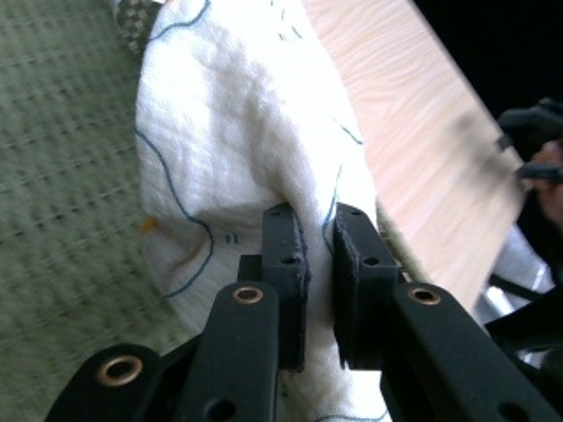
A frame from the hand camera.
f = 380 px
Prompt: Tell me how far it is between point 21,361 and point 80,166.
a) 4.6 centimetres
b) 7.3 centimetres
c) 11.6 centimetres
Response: c

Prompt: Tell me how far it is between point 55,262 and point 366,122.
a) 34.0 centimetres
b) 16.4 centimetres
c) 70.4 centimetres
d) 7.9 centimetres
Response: a

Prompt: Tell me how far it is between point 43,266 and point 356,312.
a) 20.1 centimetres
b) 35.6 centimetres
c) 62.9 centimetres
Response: a

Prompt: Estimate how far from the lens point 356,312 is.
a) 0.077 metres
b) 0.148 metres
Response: a

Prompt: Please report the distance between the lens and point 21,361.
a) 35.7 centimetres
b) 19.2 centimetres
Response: b

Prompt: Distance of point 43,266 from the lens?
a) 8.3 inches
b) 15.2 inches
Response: a

